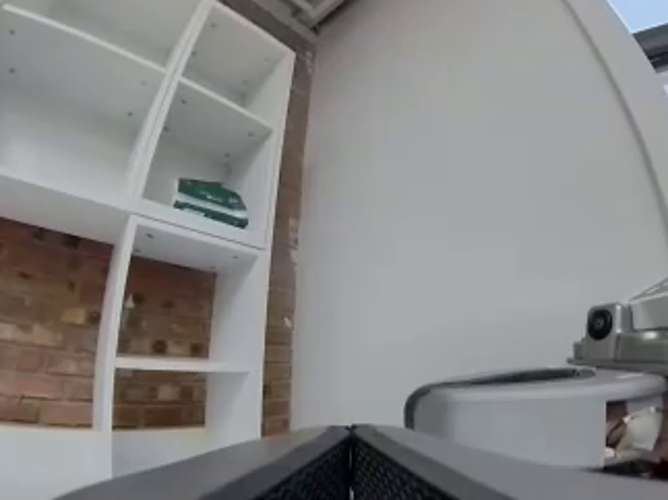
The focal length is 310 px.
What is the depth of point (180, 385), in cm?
77.8
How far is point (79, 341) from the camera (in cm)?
60.9
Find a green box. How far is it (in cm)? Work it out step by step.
Pixel: (207, 203)
Opposite edges: (177, 191), (247, 210)
Size in pixels = √((247 − 177)² + (210 − 191)²) = 73 px
True size ≈ 15.5 cm
Depth = focal length × true size ÷ size in pixels = 310 × 15.5 ÷ 73 = 65.8 cm
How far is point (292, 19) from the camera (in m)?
1.431
